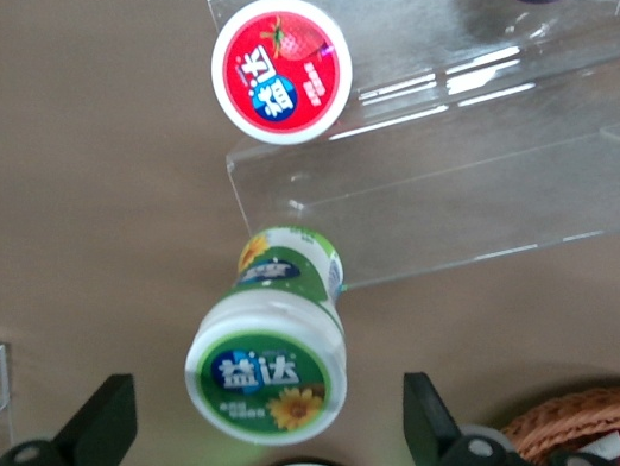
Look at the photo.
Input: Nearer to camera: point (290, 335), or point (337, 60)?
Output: point (290, 335)
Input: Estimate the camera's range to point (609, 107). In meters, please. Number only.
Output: 0.196
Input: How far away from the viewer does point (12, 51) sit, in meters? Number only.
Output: 0.344
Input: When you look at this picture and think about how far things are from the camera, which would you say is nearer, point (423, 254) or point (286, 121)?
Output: point (286, 121)
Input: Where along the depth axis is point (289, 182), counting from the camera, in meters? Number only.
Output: 0.211
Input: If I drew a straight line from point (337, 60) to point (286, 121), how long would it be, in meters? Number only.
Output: 0.031
